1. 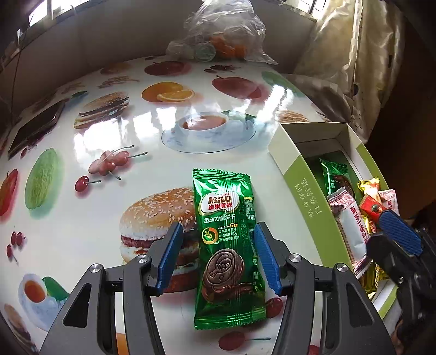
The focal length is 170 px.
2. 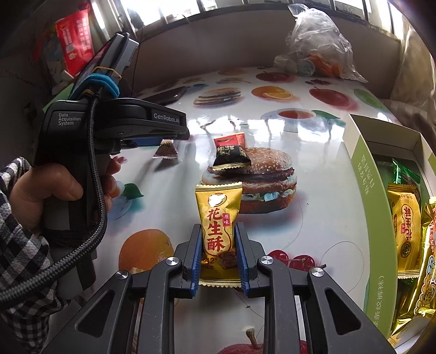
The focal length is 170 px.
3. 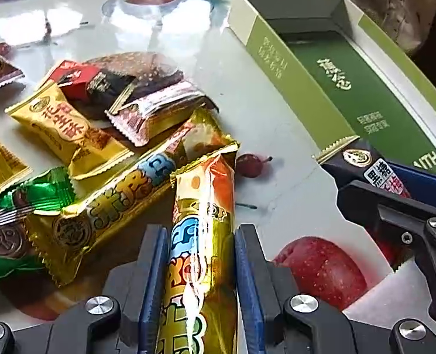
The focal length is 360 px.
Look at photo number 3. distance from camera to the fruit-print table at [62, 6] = 27.5 centimeters
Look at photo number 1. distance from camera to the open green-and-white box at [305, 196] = 13.4 centimeters
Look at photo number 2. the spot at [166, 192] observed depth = 17.3 centimeters
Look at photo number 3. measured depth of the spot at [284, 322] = 8.0 centimeters
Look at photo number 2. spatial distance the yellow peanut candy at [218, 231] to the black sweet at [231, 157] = 8.3 centimeters
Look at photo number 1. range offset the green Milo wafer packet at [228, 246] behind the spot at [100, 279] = 5.3 centimeters
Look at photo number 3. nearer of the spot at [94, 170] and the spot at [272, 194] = the spot at [94, 170]
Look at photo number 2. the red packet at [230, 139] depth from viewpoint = 18.6 centimeters
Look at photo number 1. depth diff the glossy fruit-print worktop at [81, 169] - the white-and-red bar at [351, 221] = 4.5 centimeters
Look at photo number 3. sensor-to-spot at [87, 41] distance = 25.8 centimeters
